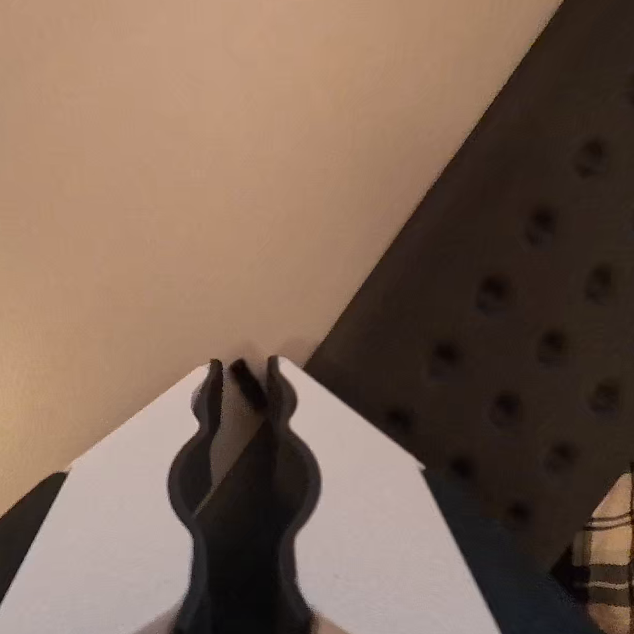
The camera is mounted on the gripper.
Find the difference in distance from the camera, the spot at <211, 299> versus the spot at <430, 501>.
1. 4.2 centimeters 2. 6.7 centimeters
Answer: 2
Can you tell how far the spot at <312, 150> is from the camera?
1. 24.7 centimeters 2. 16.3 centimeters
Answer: 2
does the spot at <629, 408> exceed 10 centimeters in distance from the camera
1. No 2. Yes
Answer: 2
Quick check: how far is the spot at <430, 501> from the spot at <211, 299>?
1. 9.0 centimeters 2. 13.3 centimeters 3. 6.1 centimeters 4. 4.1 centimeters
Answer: 1
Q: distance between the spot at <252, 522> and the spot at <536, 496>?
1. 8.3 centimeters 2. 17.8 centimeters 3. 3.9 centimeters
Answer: 1
